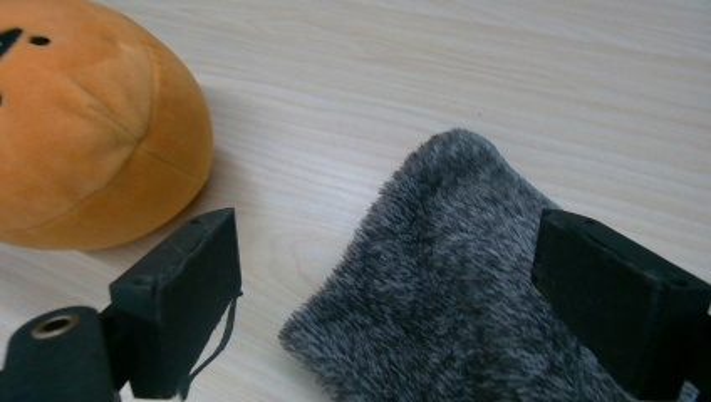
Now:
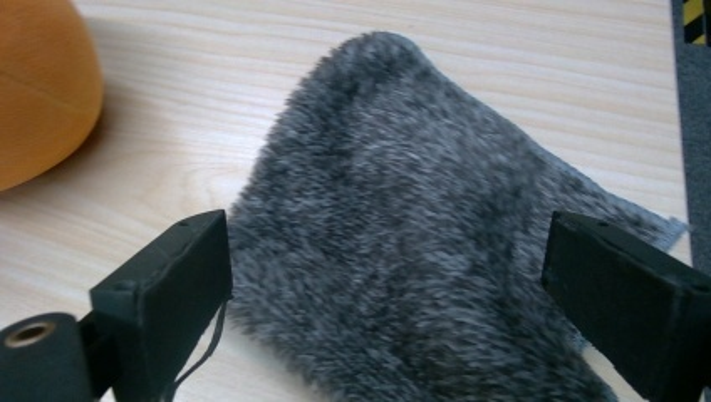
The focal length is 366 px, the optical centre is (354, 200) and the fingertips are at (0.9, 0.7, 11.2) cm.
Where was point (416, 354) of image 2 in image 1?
out of view
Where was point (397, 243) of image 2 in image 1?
[475, 331]
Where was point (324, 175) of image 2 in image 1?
[411, 261]
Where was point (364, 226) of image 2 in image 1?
[442, 309]
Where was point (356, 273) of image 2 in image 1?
[433, 352]
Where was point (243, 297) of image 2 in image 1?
[336, 367]
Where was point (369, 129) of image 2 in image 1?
[450, 220]
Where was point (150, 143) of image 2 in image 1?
[242, 204]
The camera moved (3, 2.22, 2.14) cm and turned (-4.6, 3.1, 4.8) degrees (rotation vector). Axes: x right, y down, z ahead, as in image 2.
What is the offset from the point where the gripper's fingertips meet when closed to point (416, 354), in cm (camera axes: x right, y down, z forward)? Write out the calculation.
Same point in image 1: out of view, so can't triangulate
Estimated depth ≈ 12.1 cm
Right of the camera = (x - centre x) * depth / focal length = (416 - 354) * 12.1 / 366 = 2.0 cm
Down from the camera = (y - centre y) * depth / focal length = (354 - 200) * 12.1 / 366 = 5.1 cm
Offset = (right, down, depth) - fingertips = (2.0, 5.1, 12.1) - (0.9, 0.7, 11.2) = (1.1, 4.4, 0.9) cm
Between the fingers? no
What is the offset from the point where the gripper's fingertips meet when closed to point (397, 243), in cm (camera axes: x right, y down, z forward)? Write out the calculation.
Same point in image 1: (475, 331)
Lens distortion: small
Corrected for the turn = (475, 331) rotated by (4.6, -3.1, -4.8) degrees = (460, 288)
Shift in x = 460 - 397 = 63 px
Pixels from centre = 460 - 354 = 106 px
Depth = (focal length * move right - pixels from centre * move ahead) / shift = (366 * 3 - 106 * 2.14) / 63 = (1098 - 226.84) / 63 = 871.16 / 63 = 13.8 cm
Right of the camera = (x - centre x) * depth / focal length = (397 - 354) * 13.8 / 366 = 1.6 cm
Down from the camera = (y - centre y) * depth / focal length = (243 - 200) * 13.8 / 366 = 1.6 cm
Offset = (right, down, depth) - fingertips = (1.6, 1.6, 13.8) - (0.9, 0.7, 11.2) = (0.7, 0.9, 2.6) cm
Between the fingers? no
